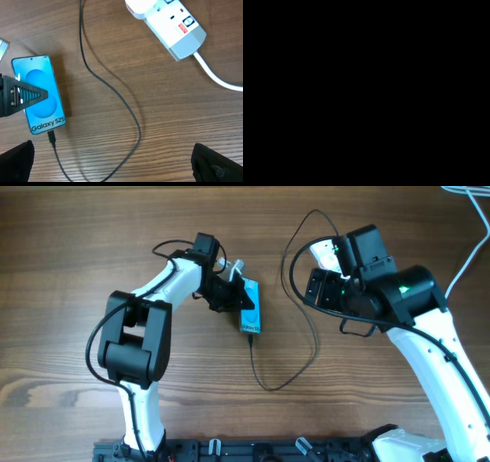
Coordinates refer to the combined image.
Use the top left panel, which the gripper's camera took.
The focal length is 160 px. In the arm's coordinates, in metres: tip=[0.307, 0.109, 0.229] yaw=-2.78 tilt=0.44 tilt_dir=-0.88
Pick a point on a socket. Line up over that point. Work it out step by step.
Socket: pixel (170, 25)
Where the gripper would land: (130, 106)
Error right in the image ≈ 0.070 m
Error up in the image ≈ 0.148 m
Image right, in the arm's axes = (cos(yaw), sin(yaw)) = (cos(-2.78), sin(-2.78)) = (-0.935, -0.354)
Image up, in the arm's axes = (-sin(yaw), cos(yaw)) = (0.354, -0.935)
Move = error right * image right + error up * image up = 0.070 * (-0.935, -0.354) + 0.148 * (0.354, -0.935) = (-0.013, -0.163) m
Goal = tip + move = (0.307, 0.109) + (-0.013, -0.163) = (0.294, -0.054) m
Distance to move = sqrt((-0.013)^2 + (-0.163)^2) = 0.164 m
Lined up before the move (within 0.02 m)? 0.164 >= 0.02, so no
